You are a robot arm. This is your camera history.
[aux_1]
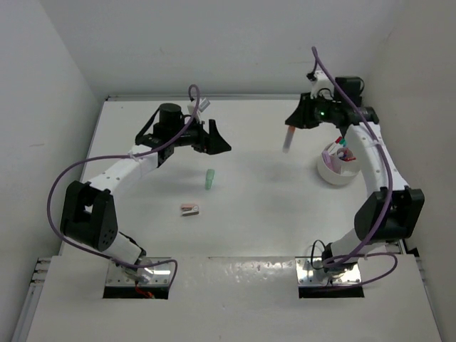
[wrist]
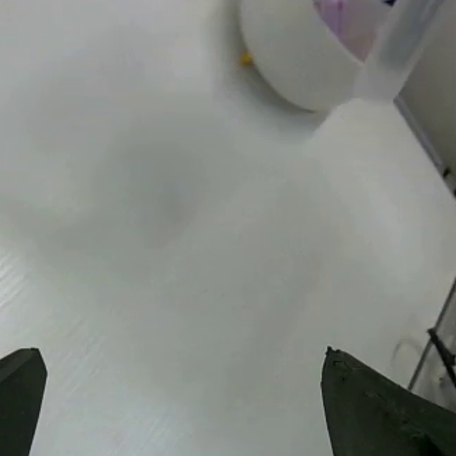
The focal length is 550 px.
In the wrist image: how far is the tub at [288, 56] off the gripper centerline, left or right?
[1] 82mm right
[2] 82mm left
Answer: [1]
